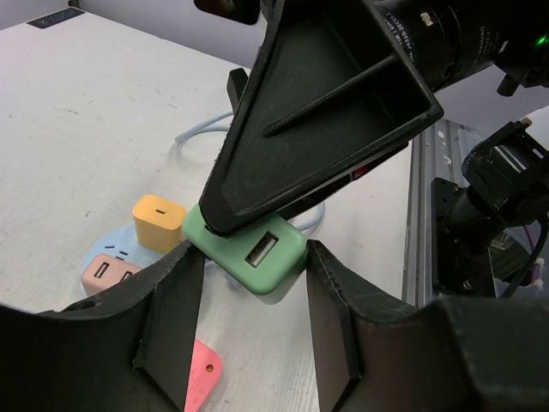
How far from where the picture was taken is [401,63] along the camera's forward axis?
0.106 m

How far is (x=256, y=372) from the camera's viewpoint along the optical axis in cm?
28.1

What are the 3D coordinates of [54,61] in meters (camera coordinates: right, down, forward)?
(-0.333, -0.230, 0.519)

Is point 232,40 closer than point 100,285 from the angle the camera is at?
No

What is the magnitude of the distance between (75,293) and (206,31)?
55.0 centimetres

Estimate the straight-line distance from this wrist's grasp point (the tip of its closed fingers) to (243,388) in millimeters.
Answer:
179

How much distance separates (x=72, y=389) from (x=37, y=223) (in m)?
0.340

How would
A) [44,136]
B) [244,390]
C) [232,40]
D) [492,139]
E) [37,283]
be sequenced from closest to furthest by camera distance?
[244,390] < [37,283] < [492,139] < [44,136] < [232,40]

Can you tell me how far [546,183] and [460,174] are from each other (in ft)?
0.737

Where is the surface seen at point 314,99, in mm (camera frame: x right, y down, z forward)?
(15, -36, 111)

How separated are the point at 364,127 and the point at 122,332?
92mm

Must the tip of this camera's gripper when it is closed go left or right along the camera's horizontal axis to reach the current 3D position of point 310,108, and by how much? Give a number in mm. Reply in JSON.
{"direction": "right", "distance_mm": 19}

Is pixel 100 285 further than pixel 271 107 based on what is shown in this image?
Yes

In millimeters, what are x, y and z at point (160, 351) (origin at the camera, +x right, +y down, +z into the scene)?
(-28, 37, 86)

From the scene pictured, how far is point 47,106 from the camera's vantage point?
1.464 ft

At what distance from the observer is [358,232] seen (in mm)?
410

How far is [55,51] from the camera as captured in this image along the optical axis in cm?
53.6

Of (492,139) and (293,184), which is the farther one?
(492,139)

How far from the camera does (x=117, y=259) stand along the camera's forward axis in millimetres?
243

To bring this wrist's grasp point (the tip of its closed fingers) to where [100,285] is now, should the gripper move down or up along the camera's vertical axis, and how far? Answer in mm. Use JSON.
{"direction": "down", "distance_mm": 35}

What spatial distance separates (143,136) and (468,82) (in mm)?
546

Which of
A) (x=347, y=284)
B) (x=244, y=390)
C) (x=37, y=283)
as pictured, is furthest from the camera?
(x=37, y=283)

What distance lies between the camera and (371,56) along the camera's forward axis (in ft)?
0.369

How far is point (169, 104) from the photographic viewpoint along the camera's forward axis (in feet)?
1.650

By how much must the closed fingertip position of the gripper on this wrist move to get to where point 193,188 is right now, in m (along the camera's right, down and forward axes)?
(-0.084, -0.042, 0.253)

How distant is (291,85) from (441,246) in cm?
36.8

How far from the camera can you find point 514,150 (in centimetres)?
32.8
